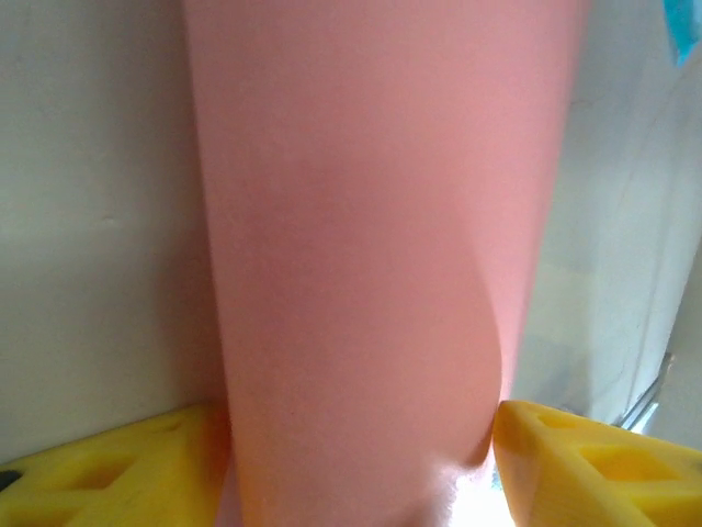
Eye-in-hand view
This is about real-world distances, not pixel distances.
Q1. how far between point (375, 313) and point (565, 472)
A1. 3.8 cm

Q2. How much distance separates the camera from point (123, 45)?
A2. 6.4 cm

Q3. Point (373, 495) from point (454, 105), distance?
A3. 7.8 cm

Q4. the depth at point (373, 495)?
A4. 9.0 cm

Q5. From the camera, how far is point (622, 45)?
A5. 18.8 cm

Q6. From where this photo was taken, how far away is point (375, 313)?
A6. 7.7 cm

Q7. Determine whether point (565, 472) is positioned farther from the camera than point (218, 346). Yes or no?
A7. no

